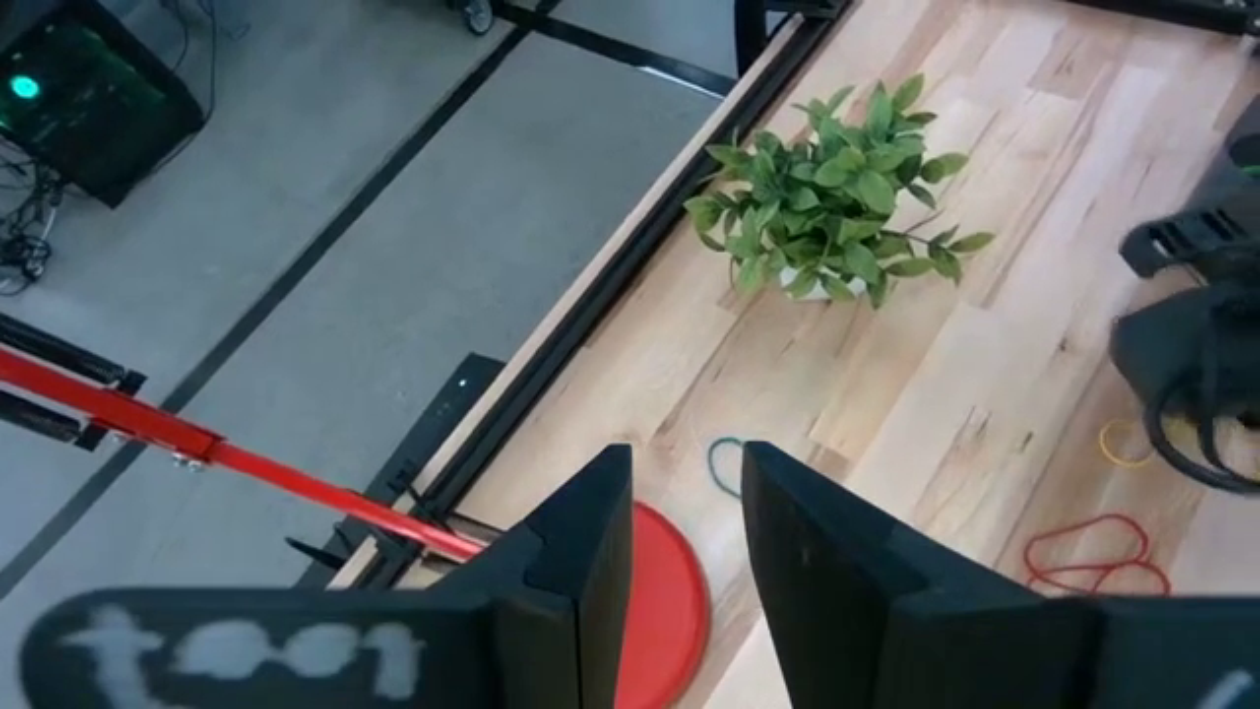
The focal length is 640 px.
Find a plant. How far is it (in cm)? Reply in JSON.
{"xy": [802, 215], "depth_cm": 39.3}
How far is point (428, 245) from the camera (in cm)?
178.8
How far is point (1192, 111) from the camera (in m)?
0.492
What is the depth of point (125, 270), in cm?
204.8
